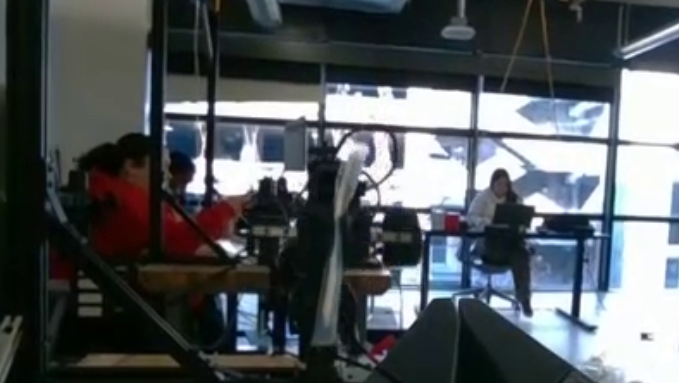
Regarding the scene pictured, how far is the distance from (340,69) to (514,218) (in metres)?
1.80

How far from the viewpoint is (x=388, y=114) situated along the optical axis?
4.56 m

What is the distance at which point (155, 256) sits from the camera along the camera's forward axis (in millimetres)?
1857

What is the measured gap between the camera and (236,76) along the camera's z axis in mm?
4463

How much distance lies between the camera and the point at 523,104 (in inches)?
179.67

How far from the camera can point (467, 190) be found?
453.9 cm

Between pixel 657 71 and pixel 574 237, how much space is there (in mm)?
1603

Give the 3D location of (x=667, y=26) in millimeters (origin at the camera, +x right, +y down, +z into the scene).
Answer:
(2666, -1348, 4325)

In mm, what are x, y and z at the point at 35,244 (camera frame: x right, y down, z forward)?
(-362, 65, 723)

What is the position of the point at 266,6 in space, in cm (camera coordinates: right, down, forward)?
(-45.7, -119.8, 382.3)

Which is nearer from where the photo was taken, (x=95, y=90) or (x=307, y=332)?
(x=307, y=332)

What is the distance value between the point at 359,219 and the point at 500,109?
4.24 m

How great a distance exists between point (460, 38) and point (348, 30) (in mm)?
888

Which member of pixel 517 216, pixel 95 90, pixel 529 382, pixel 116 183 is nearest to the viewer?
pixel 529 382

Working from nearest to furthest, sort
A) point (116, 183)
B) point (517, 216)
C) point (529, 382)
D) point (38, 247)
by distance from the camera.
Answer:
point (529, 382), point (38, 247), point (116, 183), point (517, 216)

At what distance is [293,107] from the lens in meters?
4.47

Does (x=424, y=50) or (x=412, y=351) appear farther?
(x=424, y=50)

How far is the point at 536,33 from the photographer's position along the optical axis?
4.56m

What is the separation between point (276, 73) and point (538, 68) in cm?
212.7

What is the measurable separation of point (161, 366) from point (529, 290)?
3.84m

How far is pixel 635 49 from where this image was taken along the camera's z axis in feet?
14.54

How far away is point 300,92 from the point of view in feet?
14.69

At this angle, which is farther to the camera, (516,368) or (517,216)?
(517,216)
